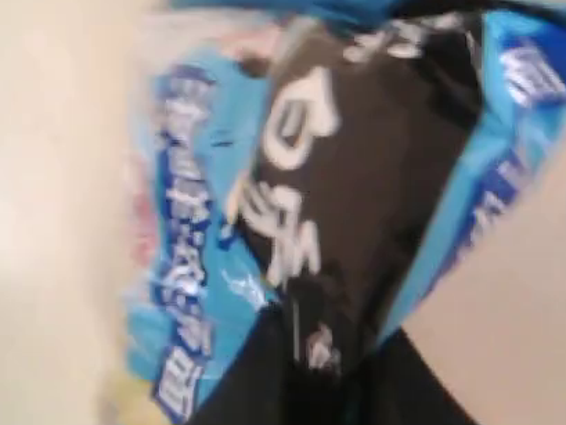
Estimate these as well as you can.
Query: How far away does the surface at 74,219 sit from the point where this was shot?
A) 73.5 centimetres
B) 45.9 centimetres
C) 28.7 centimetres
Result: C
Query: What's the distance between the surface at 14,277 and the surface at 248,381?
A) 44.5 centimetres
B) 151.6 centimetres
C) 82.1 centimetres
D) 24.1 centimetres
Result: D
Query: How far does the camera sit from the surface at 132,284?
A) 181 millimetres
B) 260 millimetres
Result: B
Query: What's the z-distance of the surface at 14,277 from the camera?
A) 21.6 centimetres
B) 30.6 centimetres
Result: B
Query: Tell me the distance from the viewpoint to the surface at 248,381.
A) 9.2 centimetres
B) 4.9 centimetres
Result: A
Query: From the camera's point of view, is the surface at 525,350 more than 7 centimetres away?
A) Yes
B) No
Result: A
